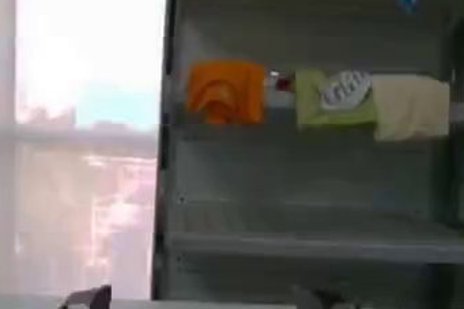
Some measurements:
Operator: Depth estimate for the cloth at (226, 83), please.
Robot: 104.2 centimeters
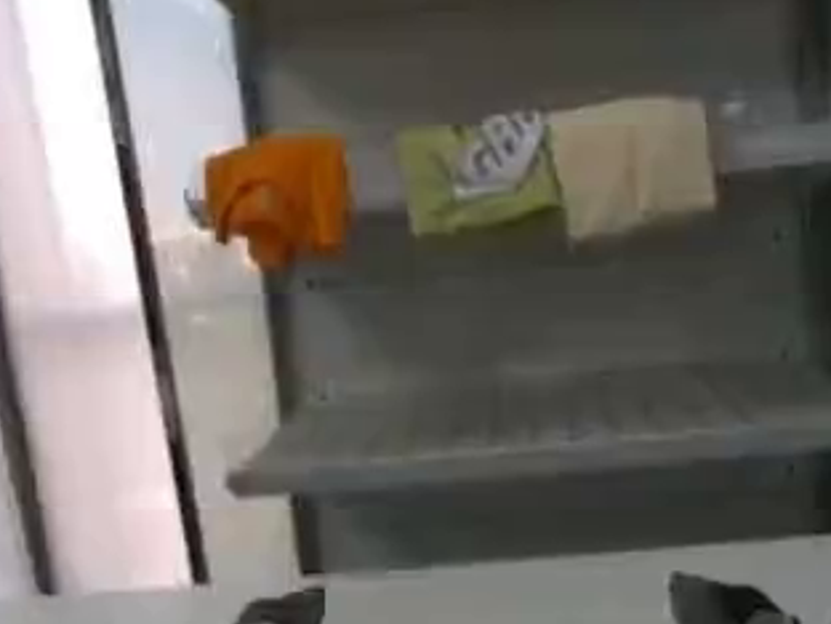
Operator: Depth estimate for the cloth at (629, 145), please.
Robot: 107.9 centimeters
